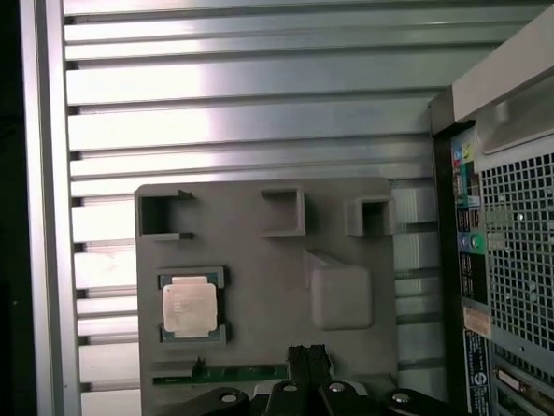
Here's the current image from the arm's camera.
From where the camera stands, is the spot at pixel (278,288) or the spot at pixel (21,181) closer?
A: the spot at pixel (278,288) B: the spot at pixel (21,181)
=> A: the spot at pixel (278,288)
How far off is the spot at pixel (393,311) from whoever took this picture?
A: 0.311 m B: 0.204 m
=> A: 0.311 m
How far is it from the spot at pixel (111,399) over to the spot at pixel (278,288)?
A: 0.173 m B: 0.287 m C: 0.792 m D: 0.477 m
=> A: 0.173 m
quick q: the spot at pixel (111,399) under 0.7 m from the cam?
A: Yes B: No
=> A: Yes
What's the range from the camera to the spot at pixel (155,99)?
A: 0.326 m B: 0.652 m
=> A: 0.326 m
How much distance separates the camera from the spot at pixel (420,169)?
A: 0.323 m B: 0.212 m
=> A: 0.323 m
